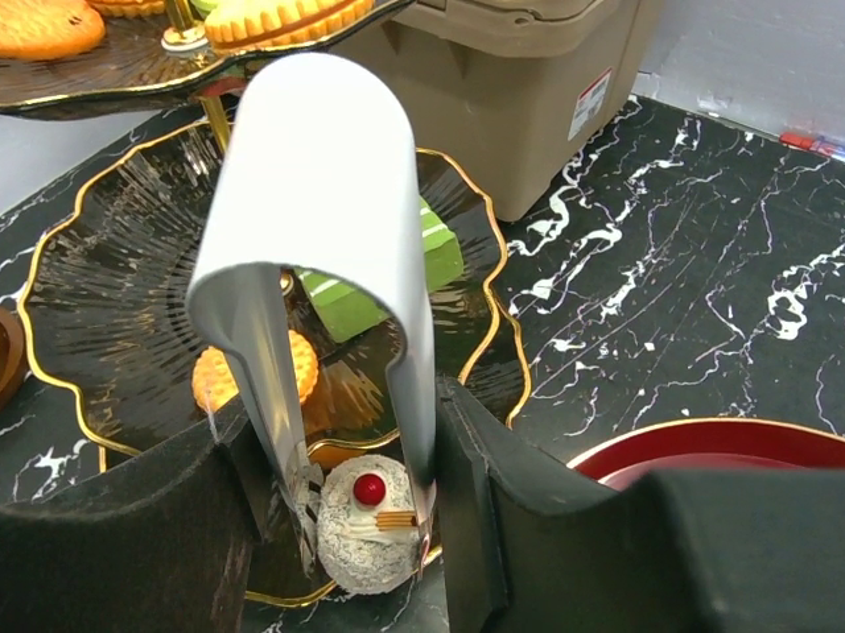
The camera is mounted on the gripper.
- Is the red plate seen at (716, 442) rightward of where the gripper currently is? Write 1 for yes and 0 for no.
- 1
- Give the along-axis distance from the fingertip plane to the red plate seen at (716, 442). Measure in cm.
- 6.7 centimetres
